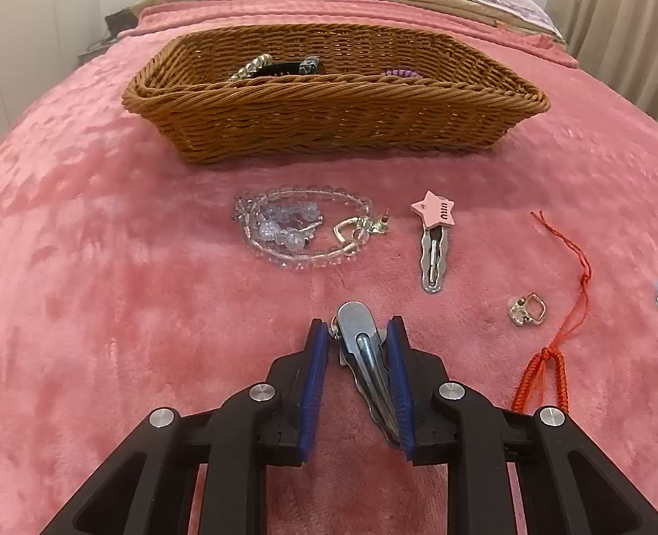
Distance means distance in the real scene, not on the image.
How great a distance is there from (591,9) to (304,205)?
2.38m

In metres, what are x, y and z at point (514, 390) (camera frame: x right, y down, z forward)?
(0.073, 0.051, 0.112)

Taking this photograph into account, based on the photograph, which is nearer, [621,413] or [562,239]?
[621,413]

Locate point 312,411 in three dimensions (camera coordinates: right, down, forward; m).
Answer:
(-0.005, 0.036, 0.078)

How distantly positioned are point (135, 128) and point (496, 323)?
29.2cm

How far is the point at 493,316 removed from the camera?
13.4 centimetres

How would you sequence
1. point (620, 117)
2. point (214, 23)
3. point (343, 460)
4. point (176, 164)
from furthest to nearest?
point (214, 23), point (620, 117), point (176, 164), point (343, 460)

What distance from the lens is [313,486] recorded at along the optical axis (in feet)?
0.29

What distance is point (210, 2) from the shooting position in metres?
0.72

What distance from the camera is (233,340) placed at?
4.77 inches

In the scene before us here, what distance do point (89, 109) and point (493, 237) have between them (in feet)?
1.33

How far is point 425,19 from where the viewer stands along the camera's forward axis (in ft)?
2.64

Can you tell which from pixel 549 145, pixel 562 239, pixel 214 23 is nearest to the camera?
pixel 562 239

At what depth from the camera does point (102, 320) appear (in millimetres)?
119

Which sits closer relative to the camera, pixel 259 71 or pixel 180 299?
pixel 180 299

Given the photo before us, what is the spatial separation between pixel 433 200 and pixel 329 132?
7.6 centimetres

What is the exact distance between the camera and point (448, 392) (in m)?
0.07

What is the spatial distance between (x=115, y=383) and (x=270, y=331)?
0.07 m

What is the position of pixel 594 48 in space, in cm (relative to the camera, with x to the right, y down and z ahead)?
(158.4, -131.5, 117.7)

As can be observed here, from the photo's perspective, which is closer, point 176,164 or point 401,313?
point 401,313

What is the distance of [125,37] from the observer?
0.59 metres

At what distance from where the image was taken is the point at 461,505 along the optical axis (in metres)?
0.04

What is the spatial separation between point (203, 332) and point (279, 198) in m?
0.08
